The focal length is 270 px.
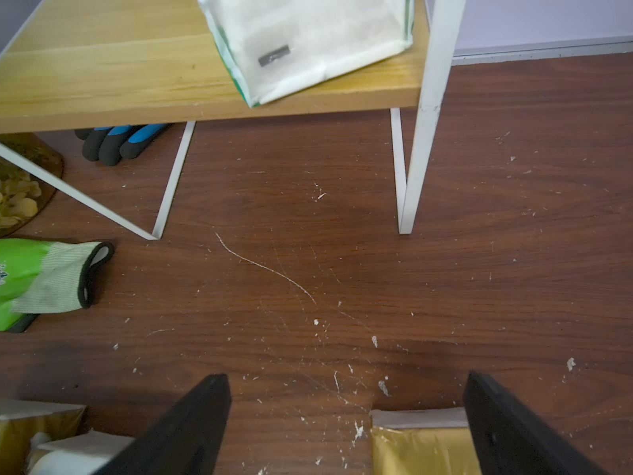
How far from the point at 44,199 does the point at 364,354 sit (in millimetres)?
447

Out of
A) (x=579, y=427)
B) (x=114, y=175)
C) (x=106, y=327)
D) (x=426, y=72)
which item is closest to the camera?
(x=426, y=72)

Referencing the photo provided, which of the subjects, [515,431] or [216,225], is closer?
[515,431]

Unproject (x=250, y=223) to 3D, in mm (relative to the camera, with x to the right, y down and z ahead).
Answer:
(-77, -15, 324)

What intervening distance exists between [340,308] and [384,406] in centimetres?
8.7

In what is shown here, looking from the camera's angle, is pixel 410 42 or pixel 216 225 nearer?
pixel 410 42

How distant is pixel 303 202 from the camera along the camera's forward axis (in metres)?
0.325

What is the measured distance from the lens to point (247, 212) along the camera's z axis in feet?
1.087

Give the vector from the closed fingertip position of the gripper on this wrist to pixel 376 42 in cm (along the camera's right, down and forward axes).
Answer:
(1.8, -14.1, 3.6)

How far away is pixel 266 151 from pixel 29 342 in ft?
1.073

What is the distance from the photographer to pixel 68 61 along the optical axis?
7.14 inches

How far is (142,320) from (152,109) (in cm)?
22.3

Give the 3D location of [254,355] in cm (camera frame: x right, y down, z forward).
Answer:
(-5.8, 10.6, 26.0)

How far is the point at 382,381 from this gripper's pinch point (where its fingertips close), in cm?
16.1

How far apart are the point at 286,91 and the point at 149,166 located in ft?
1.095

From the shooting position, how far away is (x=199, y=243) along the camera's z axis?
0.324 meters

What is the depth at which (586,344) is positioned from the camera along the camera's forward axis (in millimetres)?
216

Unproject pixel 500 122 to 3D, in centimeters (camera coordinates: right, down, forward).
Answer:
(23.4, -13.7, 32.3)

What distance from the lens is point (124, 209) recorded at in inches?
14.42

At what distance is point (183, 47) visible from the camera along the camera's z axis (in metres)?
0.171

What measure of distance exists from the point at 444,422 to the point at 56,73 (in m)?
0.315

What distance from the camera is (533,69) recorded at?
13.75 inches

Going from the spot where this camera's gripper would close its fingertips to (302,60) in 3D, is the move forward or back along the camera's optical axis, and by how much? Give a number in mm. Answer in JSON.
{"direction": "forward", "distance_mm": 37}

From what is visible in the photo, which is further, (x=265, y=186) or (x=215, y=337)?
(x=265, y=186)

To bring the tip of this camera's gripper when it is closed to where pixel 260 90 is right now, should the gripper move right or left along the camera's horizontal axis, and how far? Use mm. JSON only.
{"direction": "left", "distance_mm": 40}

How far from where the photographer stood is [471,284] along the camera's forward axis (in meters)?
0.252

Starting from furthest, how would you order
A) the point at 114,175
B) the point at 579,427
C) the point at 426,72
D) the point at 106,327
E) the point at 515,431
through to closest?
the point at 114,175 > the point at 106,327 > the point at 579,427 > the point at 426,72 > the point at 515,431
